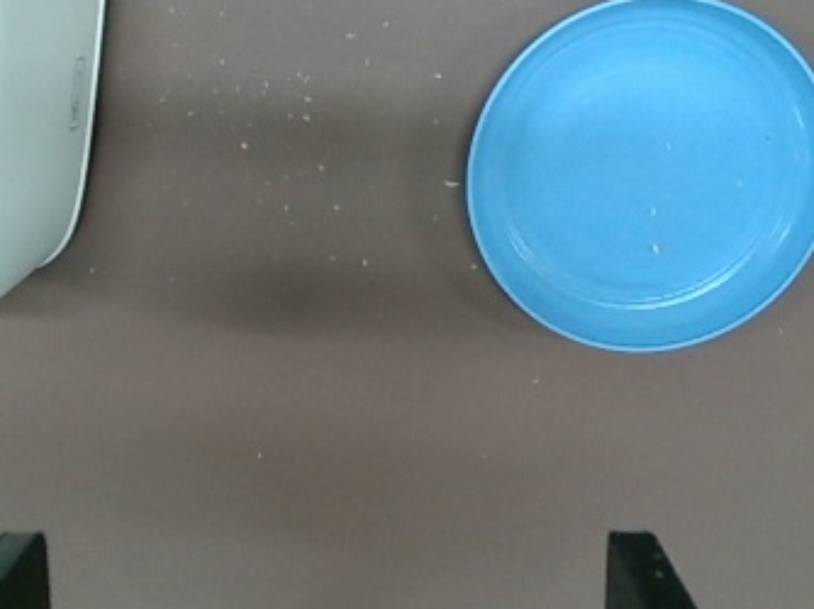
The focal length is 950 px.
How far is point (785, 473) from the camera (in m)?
0.576
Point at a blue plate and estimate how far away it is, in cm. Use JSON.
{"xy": [651, 183], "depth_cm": 52.4}
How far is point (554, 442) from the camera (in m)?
0.573
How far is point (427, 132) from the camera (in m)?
0.524
